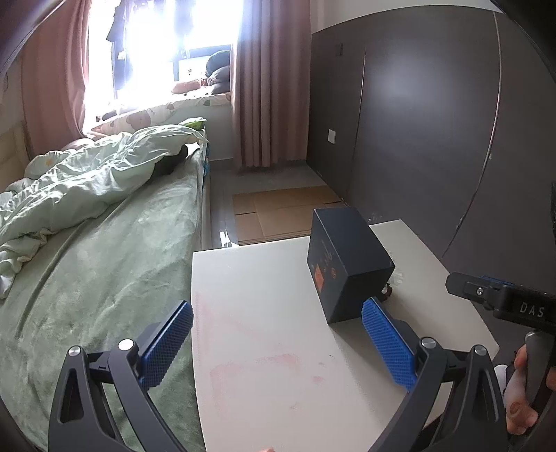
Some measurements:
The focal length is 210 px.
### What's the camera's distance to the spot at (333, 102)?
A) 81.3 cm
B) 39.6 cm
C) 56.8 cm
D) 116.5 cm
D

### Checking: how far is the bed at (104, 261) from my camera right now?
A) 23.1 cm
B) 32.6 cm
B

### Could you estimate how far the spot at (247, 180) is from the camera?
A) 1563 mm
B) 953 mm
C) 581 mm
A

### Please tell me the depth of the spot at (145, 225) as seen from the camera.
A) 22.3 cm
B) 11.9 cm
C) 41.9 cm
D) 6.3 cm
C

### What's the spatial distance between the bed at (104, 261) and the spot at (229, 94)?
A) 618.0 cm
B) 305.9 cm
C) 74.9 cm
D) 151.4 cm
D

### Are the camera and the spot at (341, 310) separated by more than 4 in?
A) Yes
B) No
A

